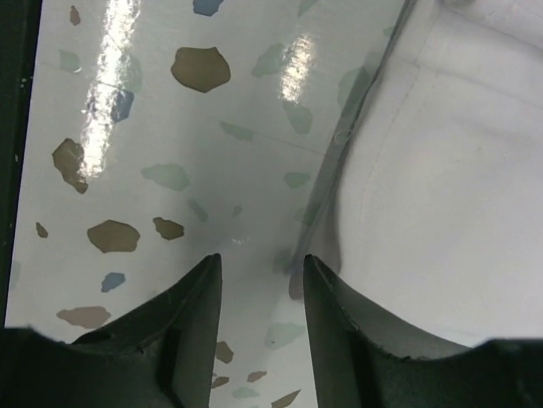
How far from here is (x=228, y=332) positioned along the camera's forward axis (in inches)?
6.91

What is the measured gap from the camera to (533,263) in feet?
0.61

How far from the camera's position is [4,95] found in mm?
123

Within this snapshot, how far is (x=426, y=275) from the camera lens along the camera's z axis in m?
0.18

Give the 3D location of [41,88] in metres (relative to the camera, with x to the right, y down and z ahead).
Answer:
(-0.074, -0.037, 0.126)

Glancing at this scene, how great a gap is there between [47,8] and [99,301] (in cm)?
10.8

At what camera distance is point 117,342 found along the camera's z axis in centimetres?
6.9

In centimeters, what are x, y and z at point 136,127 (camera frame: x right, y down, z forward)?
(-4.6, -2.6, 13.5)

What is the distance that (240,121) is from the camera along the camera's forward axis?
0.458 feet

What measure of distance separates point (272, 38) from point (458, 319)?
156mm

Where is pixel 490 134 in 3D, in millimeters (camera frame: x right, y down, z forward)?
(85, -27, 155)

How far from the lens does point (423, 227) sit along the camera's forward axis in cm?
16.8

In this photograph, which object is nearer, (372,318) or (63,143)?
(372,318)

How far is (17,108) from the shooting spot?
0.13 m

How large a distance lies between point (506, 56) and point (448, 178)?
0.05 m

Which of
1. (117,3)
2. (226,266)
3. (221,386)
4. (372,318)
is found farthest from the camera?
(221,386)

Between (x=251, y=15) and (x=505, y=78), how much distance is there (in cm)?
9.6

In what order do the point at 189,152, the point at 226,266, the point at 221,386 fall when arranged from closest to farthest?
the point at 189,152 → the point at 226,266 → the point at 221,386

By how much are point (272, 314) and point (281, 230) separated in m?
0.04

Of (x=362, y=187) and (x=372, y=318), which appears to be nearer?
(x=372, y=318)

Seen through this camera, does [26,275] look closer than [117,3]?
No

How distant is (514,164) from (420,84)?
0.184 ft

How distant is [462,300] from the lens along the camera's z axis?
18.8 cm
